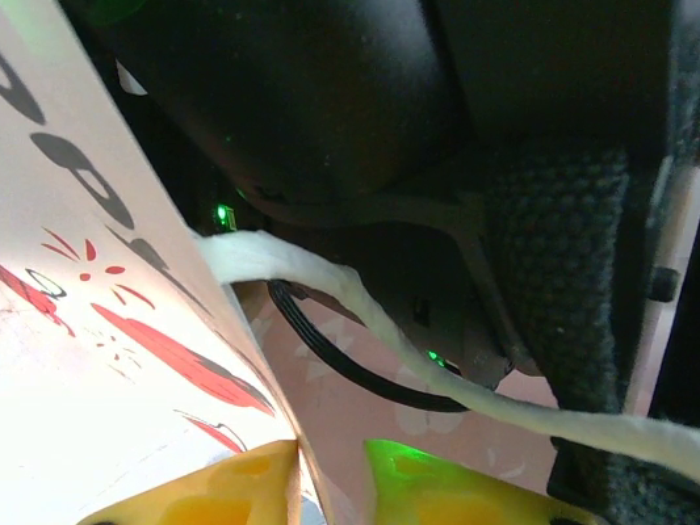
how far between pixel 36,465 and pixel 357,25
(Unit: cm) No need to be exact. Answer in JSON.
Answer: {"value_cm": 31}
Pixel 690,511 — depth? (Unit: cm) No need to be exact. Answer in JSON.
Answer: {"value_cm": 6}
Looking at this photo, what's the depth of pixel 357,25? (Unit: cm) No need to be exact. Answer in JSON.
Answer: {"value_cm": 4}
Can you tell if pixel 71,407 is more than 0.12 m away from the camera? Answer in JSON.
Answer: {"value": true}
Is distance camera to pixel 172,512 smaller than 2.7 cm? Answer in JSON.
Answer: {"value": false}
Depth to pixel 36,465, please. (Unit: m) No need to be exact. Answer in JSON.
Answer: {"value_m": 0.27}
